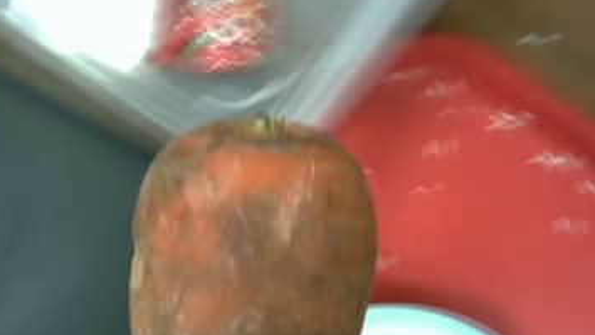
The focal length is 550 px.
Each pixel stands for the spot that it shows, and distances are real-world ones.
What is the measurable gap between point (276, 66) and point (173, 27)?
2.18 inches

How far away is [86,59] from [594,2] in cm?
26.2

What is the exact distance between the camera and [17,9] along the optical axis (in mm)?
270

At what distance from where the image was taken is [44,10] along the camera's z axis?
0.888 feet

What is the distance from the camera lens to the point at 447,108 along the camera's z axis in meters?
0.29

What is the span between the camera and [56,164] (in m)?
0.27

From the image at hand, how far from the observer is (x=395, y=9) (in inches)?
11.22

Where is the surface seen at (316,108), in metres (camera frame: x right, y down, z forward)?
(0.009, -0.030, 0.279)

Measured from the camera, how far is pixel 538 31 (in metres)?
0.29

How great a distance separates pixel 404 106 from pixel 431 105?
0.01 m

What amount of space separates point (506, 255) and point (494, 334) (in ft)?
0.13

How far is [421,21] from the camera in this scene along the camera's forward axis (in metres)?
0.29

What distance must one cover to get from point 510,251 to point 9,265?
258 millimetres

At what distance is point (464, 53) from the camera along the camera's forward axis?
276 millimetres

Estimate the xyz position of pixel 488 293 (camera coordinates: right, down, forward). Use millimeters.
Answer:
(97, 65, 287)

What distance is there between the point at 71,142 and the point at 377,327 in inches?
7.14

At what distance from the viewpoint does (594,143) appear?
278mm

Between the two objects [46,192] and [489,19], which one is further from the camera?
[489,19]

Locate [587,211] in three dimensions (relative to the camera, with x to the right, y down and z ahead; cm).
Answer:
(14.7, 2.3, 29.0)

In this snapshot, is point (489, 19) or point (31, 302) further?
point (489, 19)
